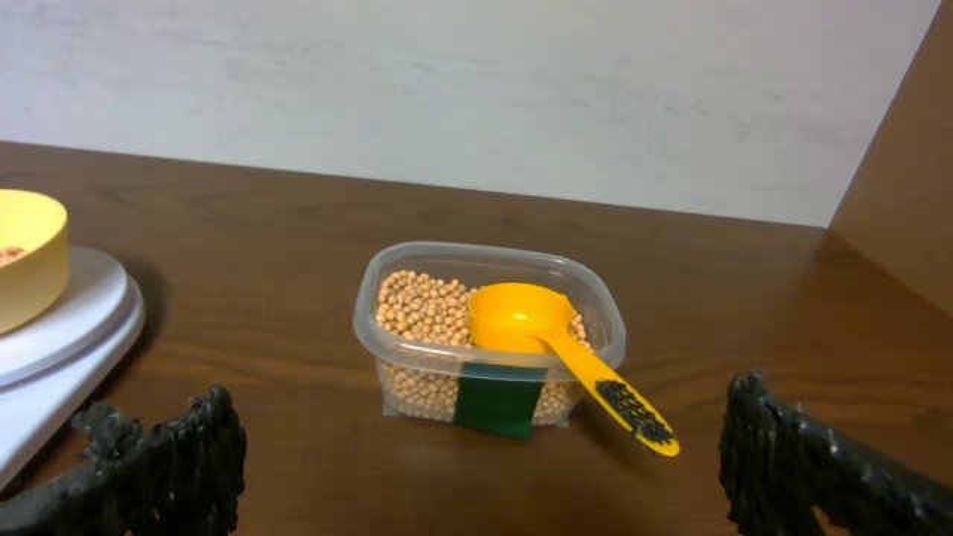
> The gripper must shift which way to line up with the yellow scoop at (521, 313), left or right?
Right.
> Is the bowl at (34, 276) beyond where the jaws end up after a 90 millimeters advance along their pointing direction?
Yes.
> Lateral shift needed to align the end effector with the white scale at (61, 352)? Report lengths in mm.
Left by 229 millimeters.
> Looking at the image, how far left or right of the fingertips is the bowl at (34, 276)? Report lengths in mm.
Left by 238 millimeters.
> How far forward along the gripper's pointing direction does the yellow scoop at (521, 313) sit relative to the gripper's fingertips? Report lengths in mm.
Approx. 190 millimeters.
